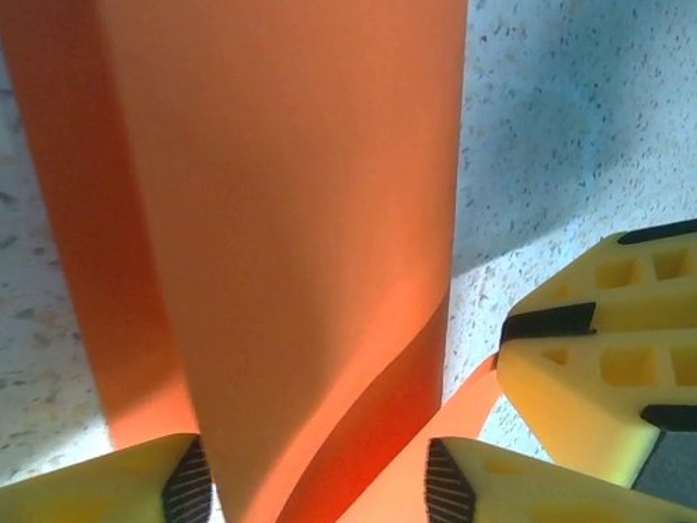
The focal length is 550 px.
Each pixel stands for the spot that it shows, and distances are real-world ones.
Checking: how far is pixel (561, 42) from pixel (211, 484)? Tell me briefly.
Around 147 mm, point to point.
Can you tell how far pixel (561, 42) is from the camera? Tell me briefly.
Close to 158 mm.
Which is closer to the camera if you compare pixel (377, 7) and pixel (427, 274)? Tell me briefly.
Pixel (377, 7), by the look of it.
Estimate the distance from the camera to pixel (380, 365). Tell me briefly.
Somewhere near 148 mm.
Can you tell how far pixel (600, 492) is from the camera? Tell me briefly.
Looks like 71 mm.
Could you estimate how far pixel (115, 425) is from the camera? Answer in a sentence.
It's 99 mm away.
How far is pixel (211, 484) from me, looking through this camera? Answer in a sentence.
I'd estimate 92 mm.
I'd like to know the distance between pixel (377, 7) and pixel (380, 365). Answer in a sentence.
That's roughly 88 mm.
